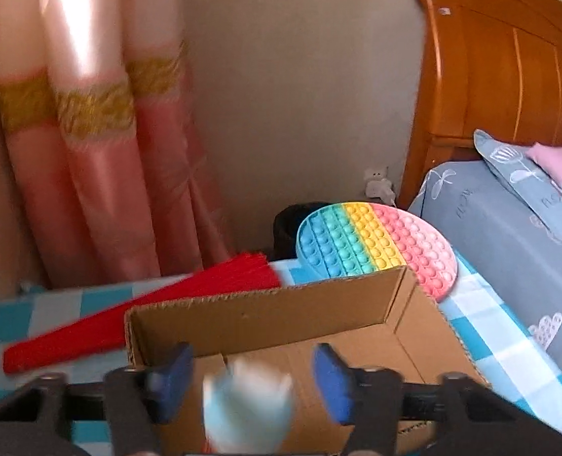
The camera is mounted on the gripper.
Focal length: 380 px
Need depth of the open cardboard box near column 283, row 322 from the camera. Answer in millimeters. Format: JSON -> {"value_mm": 293}
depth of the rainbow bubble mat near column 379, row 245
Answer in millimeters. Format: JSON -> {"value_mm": 436}
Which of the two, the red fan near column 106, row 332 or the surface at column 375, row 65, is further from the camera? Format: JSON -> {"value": "surface at column 375, row 65"}
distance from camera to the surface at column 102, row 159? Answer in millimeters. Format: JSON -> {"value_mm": 353}
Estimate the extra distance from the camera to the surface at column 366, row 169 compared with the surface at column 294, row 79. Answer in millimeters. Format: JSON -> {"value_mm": 225}
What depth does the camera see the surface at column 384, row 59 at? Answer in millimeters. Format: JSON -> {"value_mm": 1001}
